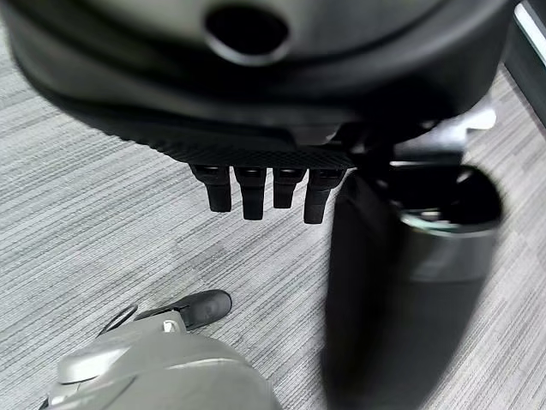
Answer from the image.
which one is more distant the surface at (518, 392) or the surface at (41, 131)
surface at (518, 392)
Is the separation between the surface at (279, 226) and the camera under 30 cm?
no
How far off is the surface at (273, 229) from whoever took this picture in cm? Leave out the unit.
62.2
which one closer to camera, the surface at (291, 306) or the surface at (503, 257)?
surface at (291, 306)
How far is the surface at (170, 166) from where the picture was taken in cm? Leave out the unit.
61.3
